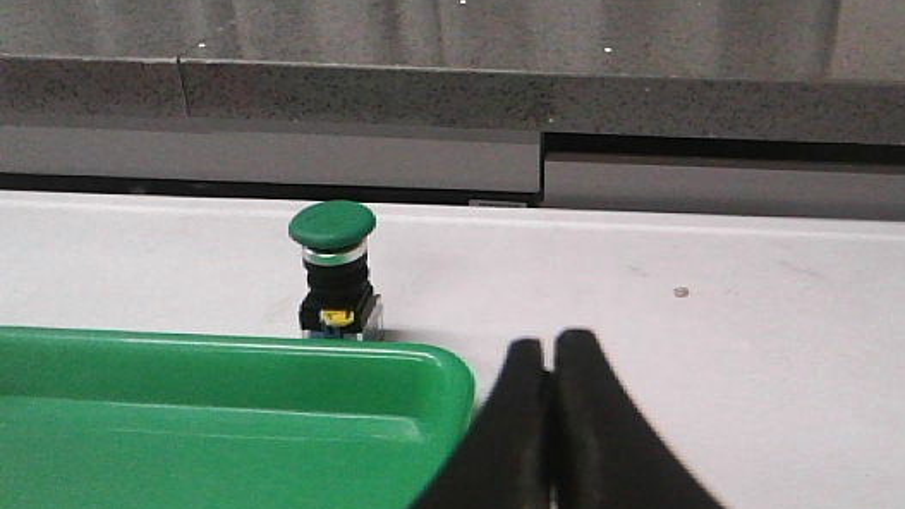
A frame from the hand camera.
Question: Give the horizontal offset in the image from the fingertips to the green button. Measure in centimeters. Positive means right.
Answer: -10.1

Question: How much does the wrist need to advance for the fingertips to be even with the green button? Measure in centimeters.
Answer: 25.0

